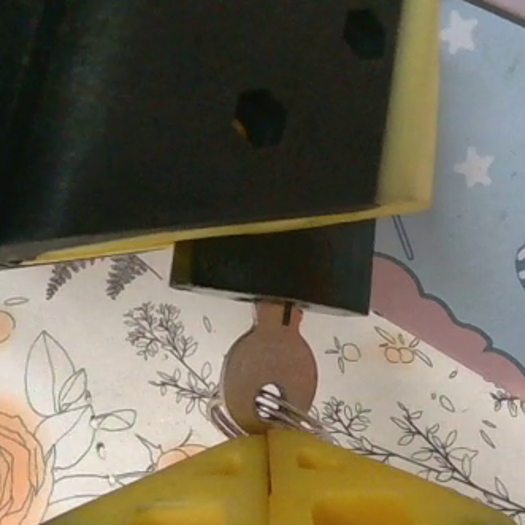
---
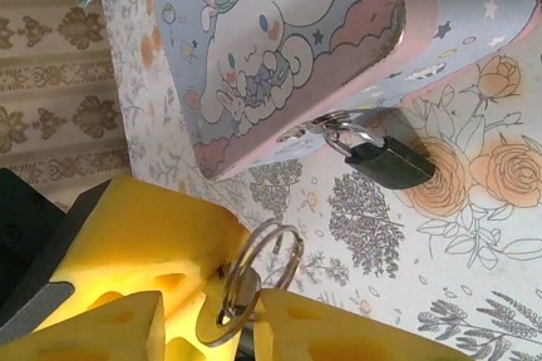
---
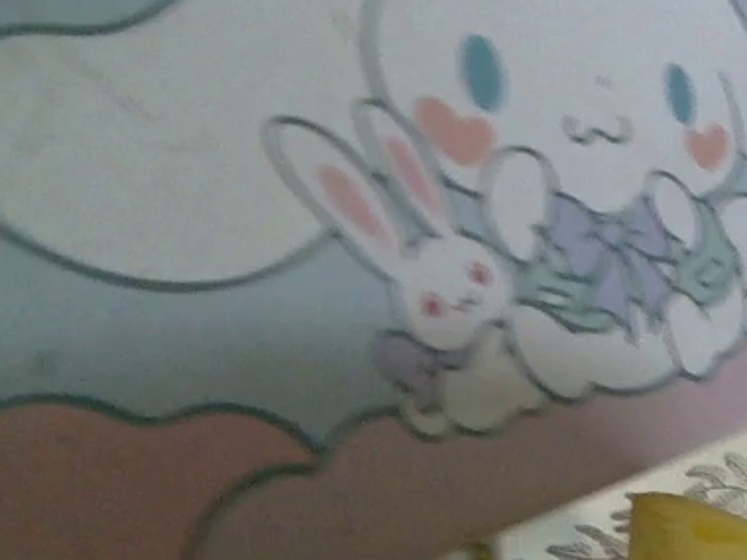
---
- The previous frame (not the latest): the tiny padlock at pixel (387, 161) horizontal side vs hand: right
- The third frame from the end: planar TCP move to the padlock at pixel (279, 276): 0.2 centimeters right, 2.9 centimeters up
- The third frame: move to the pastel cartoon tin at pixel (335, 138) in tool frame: 1.5 centimeters left, 5.1 centimeters up, 0.3 centimeters back
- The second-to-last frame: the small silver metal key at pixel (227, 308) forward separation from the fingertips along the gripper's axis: 0.8 centimeters
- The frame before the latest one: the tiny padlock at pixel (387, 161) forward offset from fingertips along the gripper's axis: 12.7 centimeters
